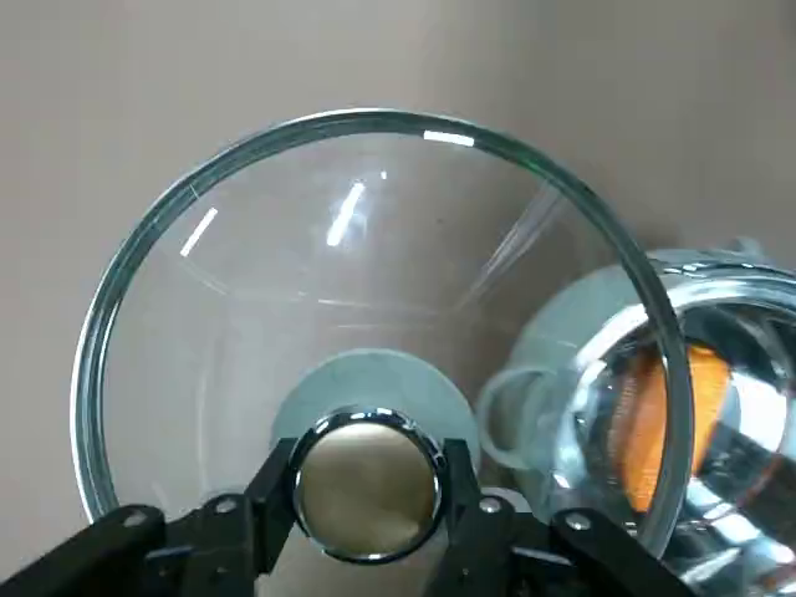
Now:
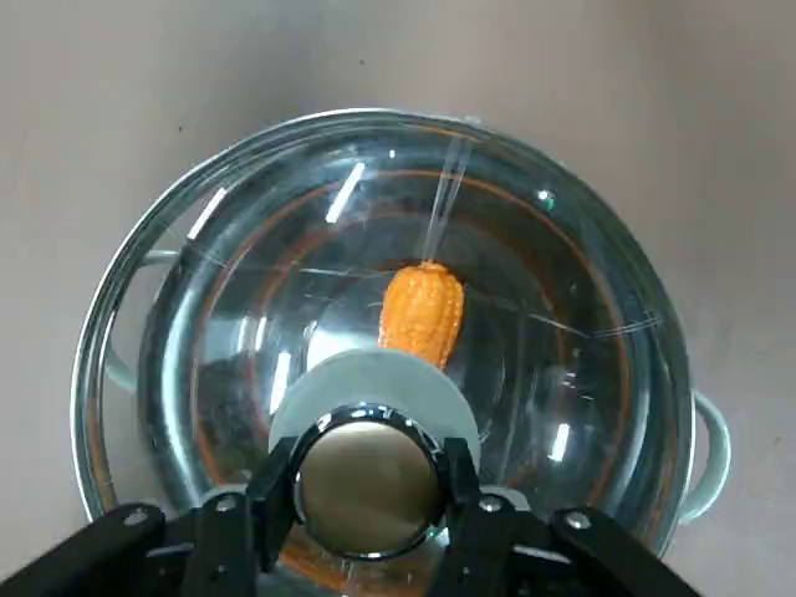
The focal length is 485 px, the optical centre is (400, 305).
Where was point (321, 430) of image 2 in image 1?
moved
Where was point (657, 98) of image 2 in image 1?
out of view
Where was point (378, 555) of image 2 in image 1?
moved
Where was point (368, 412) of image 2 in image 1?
moved
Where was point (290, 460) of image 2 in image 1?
on the gripper
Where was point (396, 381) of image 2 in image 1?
moved
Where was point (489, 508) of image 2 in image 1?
on the gripper
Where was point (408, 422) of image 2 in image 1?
moved
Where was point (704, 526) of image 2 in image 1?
out of view
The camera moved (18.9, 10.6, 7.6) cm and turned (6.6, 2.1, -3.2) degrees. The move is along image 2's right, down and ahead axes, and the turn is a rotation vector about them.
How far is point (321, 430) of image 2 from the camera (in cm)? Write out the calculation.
In image 1: it moved, so can't triangulate
Depth by eye ≈ 13.4 cm
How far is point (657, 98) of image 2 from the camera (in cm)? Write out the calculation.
In image 1: out of view, so can't triangulate
Depth by eye ≈ 34.5 cm
